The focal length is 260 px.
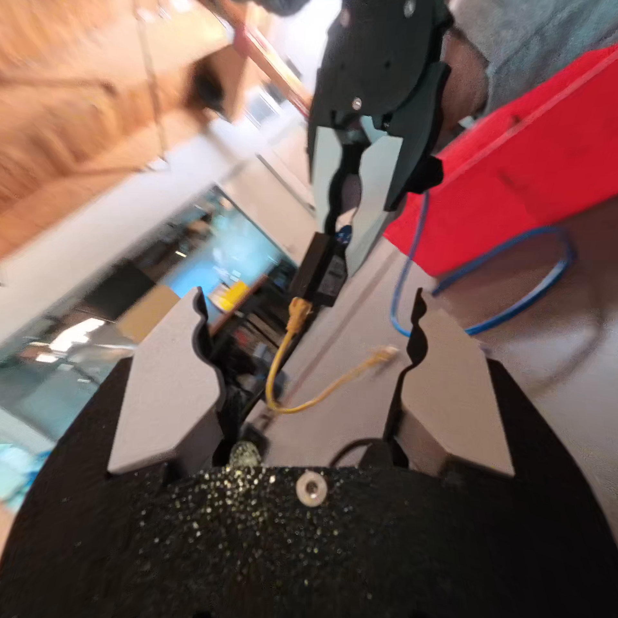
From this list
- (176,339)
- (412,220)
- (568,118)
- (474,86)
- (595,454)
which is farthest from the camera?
(412,220)

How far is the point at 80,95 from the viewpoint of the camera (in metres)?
2.30

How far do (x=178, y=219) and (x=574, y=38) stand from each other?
4.38 metres

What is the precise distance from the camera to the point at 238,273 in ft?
13.17

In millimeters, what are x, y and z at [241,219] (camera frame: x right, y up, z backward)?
(-1082, 1444, -4161)

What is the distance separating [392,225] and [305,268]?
0.22 m

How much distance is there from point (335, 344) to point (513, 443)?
41.8cm

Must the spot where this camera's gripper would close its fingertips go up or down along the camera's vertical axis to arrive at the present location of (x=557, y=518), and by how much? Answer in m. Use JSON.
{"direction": "down", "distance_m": 0.055}

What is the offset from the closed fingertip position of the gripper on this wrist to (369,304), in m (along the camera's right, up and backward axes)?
(0.115, -0.006, -0.345)

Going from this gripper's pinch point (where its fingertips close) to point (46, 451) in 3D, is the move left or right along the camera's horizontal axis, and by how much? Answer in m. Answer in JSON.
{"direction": "left", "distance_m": 2.859}

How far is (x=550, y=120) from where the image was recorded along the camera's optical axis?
207mm

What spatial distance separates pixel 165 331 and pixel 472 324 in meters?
0.26

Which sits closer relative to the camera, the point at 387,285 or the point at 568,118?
the point at 568,118

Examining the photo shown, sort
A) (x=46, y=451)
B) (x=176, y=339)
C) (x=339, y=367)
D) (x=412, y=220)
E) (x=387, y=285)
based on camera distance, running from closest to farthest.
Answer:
(x=176, y=339) → (x=412, y=220) → (x=339, y=367) → (x=387, y=285) → (x=46, y=451)

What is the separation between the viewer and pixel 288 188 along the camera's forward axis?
451.6cm

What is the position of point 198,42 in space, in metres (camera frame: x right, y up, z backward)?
(-1.194, 2.879, -2.799)

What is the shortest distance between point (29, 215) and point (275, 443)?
4323mm

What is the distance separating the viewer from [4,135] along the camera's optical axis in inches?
81.28

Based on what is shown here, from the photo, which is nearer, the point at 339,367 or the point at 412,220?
the point at 412,220

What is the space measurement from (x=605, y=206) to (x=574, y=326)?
0.470ft

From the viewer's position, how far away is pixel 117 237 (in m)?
3.40

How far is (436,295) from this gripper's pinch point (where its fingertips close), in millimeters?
245

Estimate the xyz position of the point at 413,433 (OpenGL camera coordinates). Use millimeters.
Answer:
(27, -32, -67)

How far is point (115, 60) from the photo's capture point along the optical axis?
2435 millimetres

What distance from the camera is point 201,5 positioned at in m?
2.84

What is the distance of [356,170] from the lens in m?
0.20

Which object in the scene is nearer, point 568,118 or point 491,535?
point 491,535
